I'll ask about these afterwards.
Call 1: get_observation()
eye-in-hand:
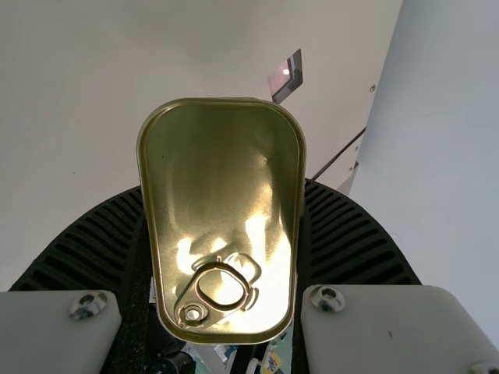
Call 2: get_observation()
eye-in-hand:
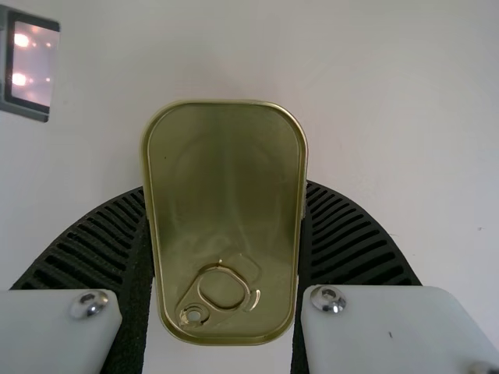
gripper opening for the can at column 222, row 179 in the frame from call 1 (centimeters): 5.2
